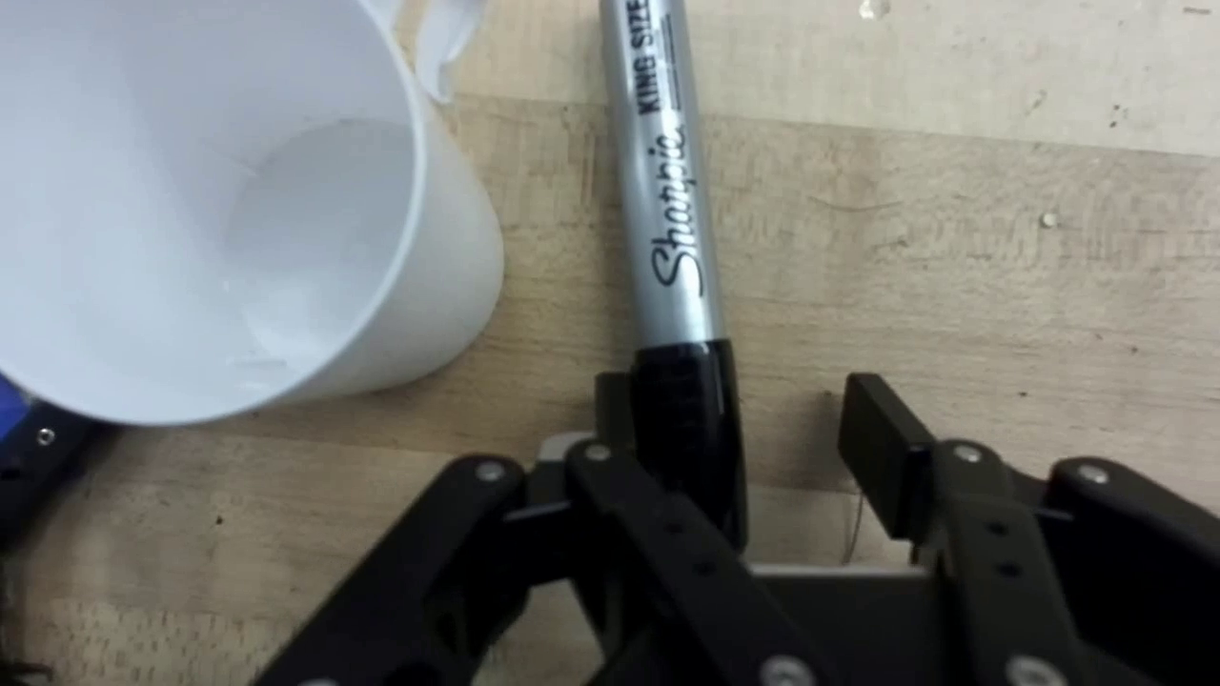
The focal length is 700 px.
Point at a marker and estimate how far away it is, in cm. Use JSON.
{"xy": [683, 377], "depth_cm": 15.6}
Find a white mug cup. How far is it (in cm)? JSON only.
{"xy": [252, 244], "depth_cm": 17.0}
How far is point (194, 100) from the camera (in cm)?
13.8
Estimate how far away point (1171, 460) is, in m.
0.173
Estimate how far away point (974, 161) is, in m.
0.177
